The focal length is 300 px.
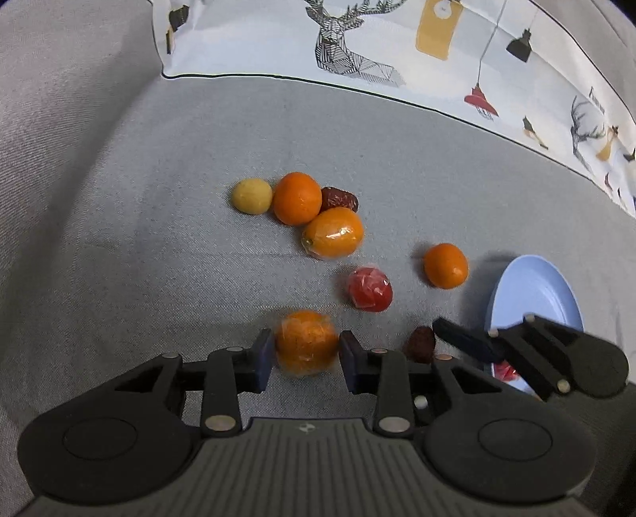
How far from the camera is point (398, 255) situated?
0.785 feet

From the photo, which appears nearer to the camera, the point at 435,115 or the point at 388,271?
the point at 388,271

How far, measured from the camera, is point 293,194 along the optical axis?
0.20 metres

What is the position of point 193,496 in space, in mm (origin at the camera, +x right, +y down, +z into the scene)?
(-20, 40, 37)

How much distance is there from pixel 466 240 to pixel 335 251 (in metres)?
0.15

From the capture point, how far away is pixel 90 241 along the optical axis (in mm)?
173

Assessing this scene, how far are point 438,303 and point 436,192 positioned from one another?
0.383 feet

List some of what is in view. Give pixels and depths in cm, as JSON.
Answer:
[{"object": "dark red date", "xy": [339, 200], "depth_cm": 22.1}, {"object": "round orange", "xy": [297, 198], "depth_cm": 19.8}, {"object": "glossy wrapped orange", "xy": [334, 233], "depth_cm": 20.1}, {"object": "wrapped orange fruit", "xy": [305, 343], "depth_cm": 14.6}, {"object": "small yellow fruit", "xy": [251, 196], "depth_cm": 20.1}, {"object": "lone orange", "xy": [445, 265], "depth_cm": 21.9}]

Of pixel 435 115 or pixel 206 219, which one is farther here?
pixel 435 115

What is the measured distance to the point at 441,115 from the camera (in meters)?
0.33

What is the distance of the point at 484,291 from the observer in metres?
0.25

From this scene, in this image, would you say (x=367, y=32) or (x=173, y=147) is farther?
(x=367, y=32)

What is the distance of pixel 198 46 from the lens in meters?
0.27

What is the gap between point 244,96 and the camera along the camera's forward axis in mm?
260

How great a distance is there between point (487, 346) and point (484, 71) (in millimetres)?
473

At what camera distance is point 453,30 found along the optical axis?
30.9 centimetres

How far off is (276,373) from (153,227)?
13.7 centimetres

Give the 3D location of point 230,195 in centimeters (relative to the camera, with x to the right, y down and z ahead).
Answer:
(-6.1, -5.5, 21.9)
